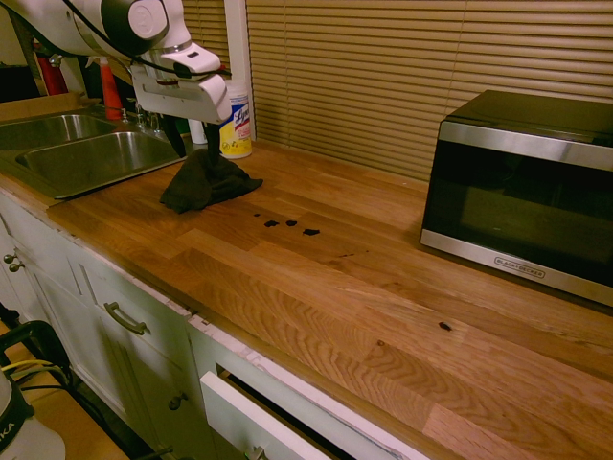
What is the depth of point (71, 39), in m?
0.522
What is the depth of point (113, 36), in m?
0.498
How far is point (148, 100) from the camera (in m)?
0.705
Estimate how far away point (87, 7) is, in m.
0.486
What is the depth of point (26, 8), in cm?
49.2
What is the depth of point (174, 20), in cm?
58.7
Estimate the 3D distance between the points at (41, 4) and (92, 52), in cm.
7.5
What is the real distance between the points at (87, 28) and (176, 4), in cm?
14.4
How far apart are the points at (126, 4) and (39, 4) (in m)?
0.124
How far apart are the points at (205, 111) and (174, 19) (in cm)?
14.2
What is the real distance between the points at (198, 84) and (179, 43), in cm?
7.0
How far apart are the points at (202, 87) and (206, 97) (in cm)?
1.8
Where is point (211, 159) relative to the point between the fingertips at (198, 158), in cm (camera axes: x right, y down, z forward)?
3.3, 0.8, -3.3
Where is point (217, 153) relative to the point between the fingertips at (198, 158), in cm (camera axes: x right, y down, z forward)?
4.5, -0.4, -2.8
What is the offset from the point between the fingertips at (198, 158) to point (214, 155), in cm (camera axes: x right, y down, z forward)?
4.0, 0.1, -3.7
